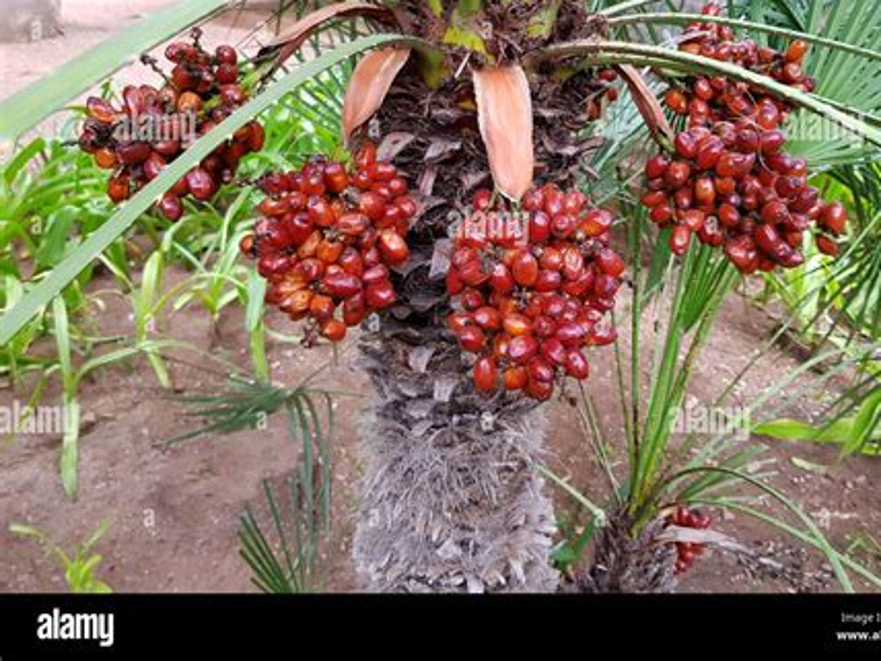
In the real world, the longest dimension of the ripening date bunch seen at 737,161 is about 23.0 cm.
